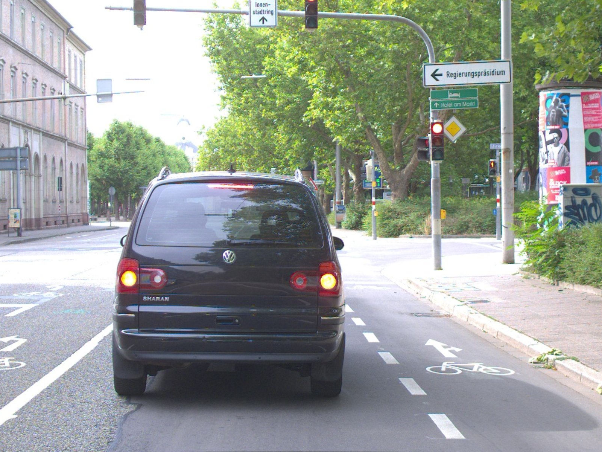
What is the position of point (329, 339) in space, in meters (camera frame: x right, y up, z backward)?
(0.20, -0.79, -9.07)

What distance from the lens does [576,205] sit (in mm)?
23751

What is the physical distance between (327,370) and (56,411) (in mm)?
1979

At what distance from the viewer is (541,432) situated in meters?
8.55

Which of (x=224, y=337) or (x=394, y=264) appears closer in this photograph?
(x=224, y=337)

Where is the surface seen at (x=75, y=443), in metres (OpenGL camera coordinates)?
(-1.40, -1.34, -8.02)

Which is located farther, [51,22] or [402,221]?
[51,22]

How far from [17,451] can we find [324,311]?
242 centimetres

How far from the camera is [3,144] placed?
62950mm

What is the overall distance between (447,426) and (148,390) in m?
2.26

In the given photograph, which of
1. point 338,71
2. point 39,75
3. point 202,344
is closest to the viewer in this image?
point 202,344

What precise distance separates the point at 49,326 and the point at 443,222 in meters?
36.0

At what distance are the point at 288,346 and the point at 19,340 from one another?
5586mm

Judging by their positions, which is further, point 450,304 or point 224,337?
point 450,304

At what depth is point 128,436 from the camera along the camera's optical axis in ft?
27.5

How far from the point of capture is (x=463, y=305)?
60.2 ft

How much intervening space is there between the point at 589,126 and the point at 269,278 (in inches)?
820

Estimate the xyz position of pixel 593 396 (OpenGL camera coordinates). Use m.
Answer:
(2.33, -1.35, -10.29)

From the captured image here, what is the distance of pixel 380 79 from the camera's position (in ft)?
164

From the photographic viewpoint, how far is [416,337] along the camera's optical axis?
14765 millimetres

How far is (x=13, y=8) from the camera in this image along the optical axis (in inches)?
2601

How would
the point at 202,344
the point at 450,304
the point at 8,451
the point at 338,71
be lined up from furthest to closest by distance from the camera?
1. the point at 338,71
2. the point at 450,304
3. the point at 202,344
4. the point at 8,451

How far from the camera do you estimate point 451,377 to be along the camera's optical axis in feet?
37.2
